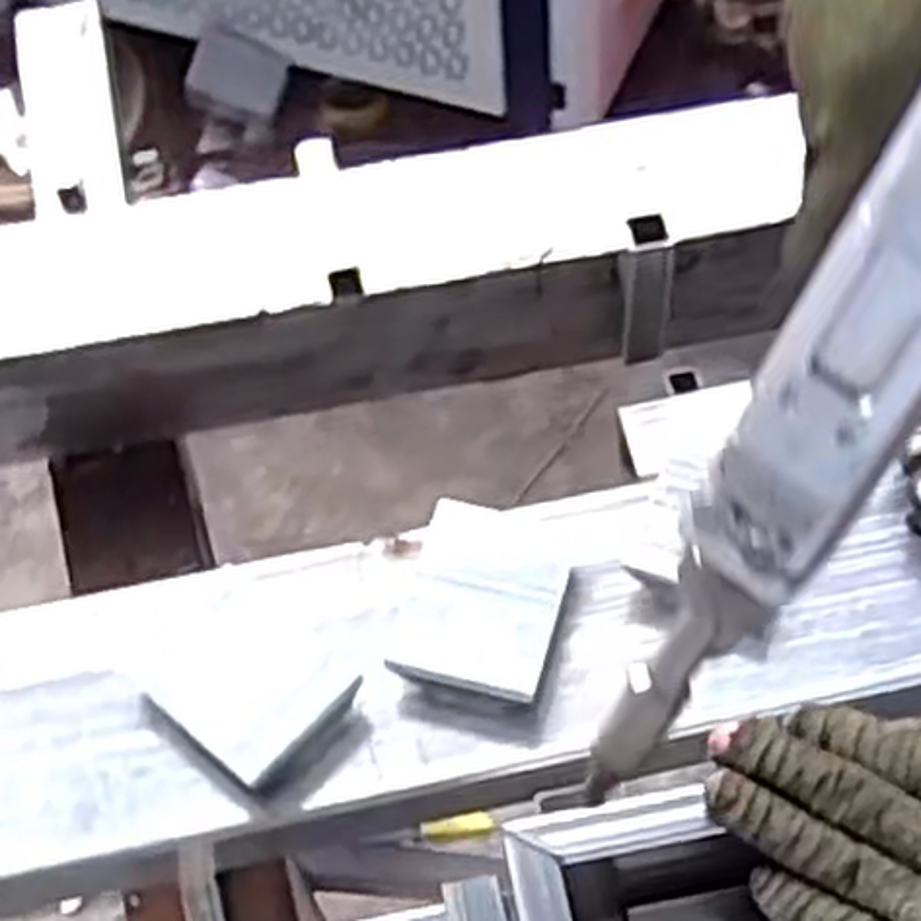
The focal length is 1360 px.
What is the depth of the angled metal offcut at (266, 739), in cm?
66.5
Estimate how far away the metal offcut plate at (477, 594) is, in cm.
69.2
